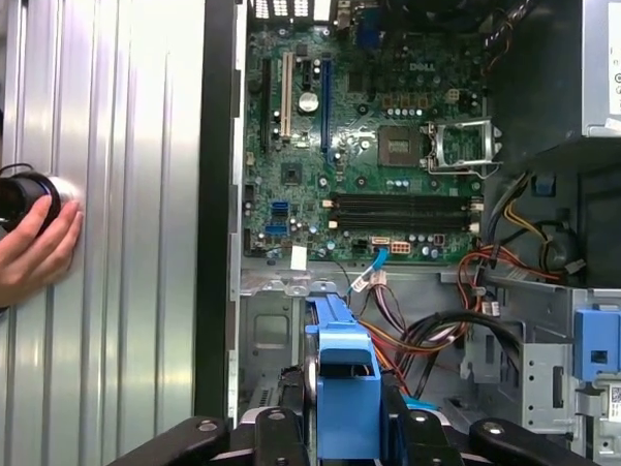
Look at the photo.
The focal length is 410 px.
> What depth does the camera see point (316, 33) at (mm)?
423 millimeters
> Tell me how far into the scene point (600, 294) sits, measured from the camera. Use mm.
267 millimeters
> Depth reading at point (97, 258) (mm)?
431 millimeters
